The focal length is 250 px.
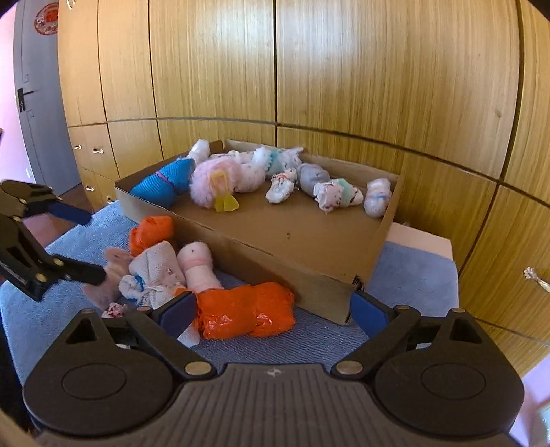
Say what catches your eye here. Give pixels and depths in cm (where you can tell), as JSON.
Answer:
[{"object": "shallow cardboard box", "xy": [375, 247]}, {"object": "pink fluffy ball", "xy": [213, 182], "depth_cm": 26.4}, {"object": "grey door", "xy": [31, 103]}, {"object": "blue mat", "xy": [413, 272], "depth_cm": 21.3}, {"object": "pink sock", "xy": [199, 265], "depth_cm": 18.3}, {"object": "blue roll", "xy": [162, 182], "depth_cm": 26.6}]

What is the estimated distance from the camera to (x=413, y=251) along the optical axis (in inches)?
9.33

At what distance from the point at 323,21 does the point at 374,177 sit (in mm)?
212

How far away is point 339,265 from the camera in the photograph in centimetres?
22.0

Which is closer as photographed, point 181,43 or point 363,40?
point 363,40

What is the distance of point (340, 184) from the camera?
27.8cm

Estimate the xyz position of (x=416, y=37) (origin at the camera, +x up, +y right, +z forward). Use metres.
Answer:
(0.214, 0.156, 0.183)

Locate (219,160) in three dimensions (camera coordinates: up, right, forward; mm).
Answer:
(80, -59, 268)

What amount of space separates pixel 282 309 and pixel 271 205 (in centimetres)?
15.9

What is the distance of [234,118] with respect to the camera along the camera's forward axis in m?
0.373

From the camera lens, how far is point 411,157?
268 mm

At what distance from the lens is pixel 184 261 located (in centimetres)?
18.2

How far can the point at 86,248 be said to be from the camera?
231mm

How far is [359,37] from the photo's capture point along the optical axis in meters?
0.219

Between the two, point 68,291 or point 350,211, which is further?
point 350,211

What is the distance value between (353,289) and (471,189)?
0.755ft

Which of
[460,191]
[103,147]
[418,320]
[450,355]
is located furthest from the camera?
[103,147]

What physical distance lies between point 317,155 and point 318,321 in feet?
0.767
